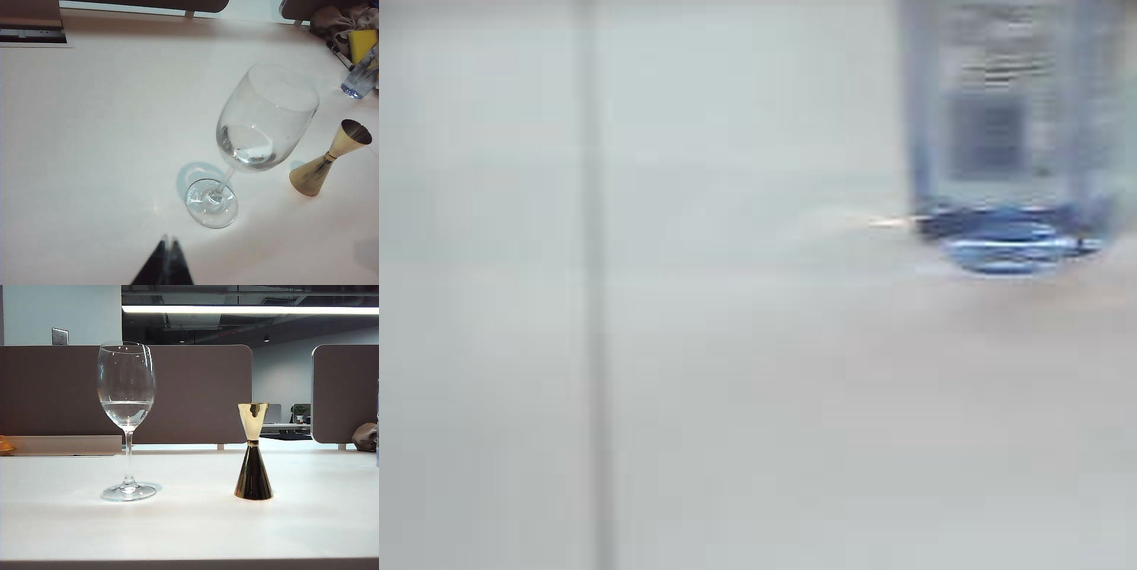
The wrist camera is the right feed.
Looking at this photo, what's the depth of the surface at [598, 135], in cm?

That's 48.1cm.

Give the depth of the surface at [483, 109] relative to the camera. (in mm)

I'd estimate 506mm.

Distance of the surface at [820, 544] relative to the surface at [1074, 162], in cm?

Straight line: 13.5cm.

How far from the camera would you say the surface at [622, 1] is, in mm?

Around 585mm.

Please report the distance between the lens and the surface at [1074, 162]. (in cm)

Depth: 36.2cm.

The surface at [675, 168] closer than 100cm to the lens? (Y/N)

Y

